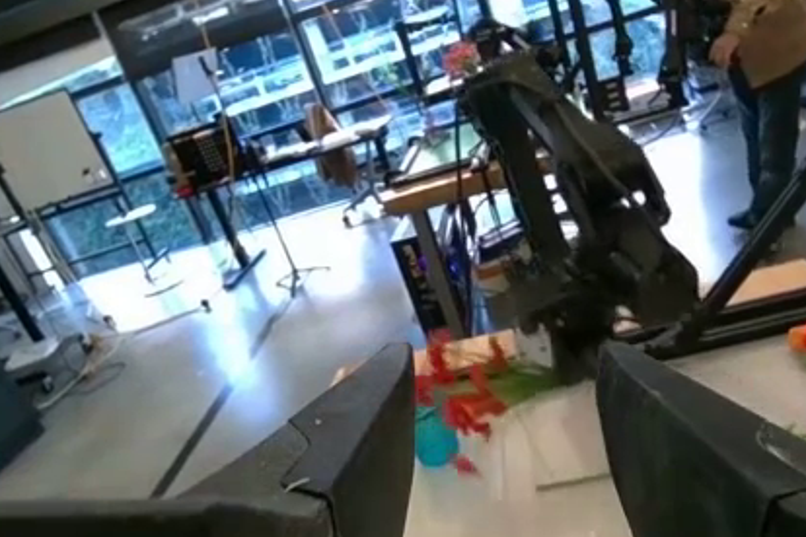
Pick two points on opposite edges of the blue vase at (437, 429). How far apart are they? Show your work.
Real size ≈ 7.0 cm
Endpoints: (437, 409), (437, 465)
Size in pixels = 465 − 409 = 56 px
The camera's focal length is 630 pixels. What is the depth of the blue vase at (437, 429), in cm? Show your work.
Depth = focal length × real size / size in pixels = 630 × 7.0 / 56 = 78.8 cm
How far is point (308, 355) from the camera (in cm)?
325.0
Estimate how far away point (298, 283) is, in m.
4.31
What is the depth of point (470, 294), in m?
2.70
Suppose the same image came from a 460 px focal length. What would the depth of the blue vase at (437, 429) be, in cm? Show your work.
Depth = focal length × real size / size in pixels = 460 × 7.0 / 56 = 57.5 cm
